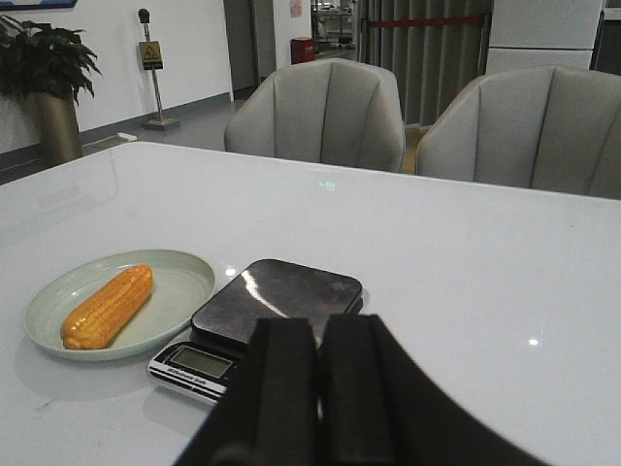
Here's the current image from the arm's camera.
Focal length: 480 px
### Where would the corn be in the camera's coordinate system (x forward, y right, z up)? Give x, y, z in centimetres.
(45.6, -20.6, -10.0)

